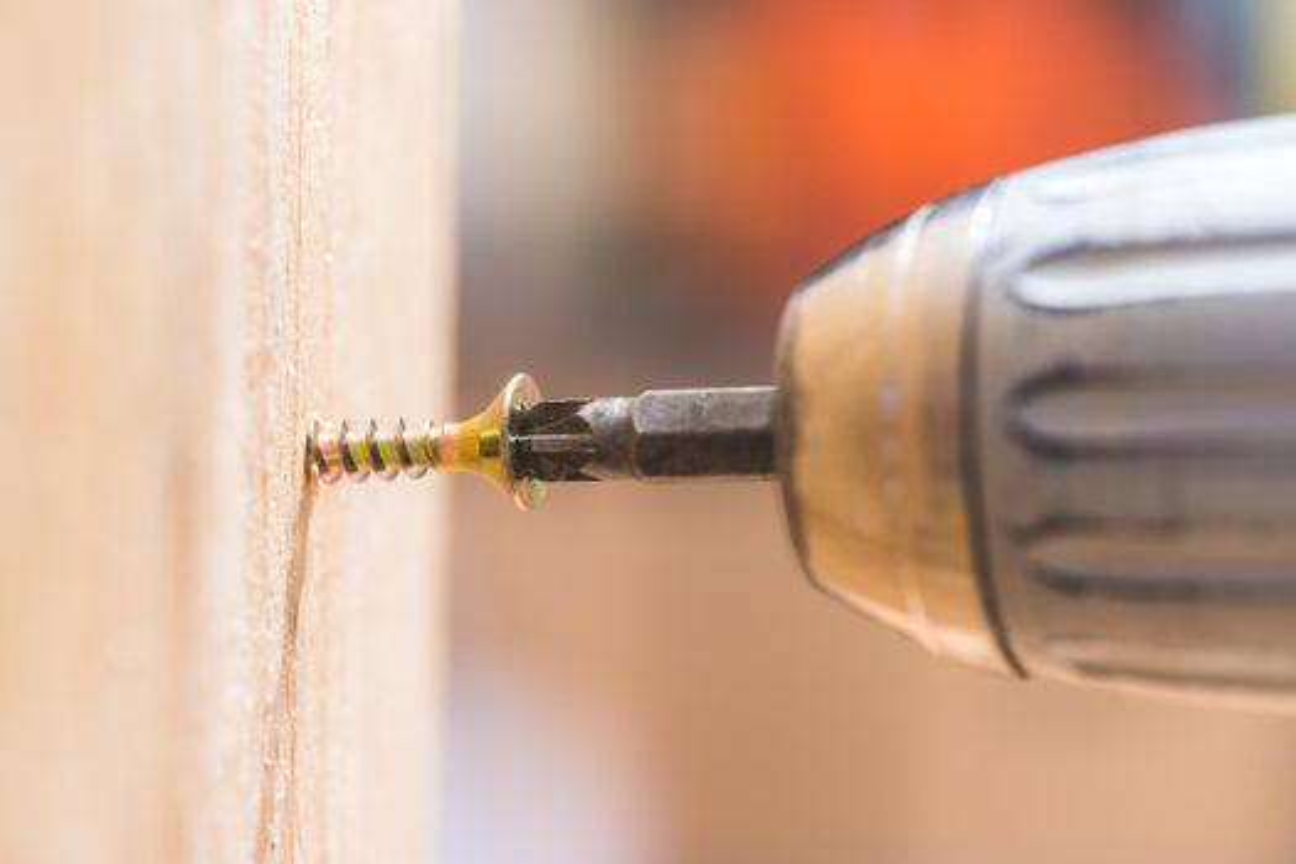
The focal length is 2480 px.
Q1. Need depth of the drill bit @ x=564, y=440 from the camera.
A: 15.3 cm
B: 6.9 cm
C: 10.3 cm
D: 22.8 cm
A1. C

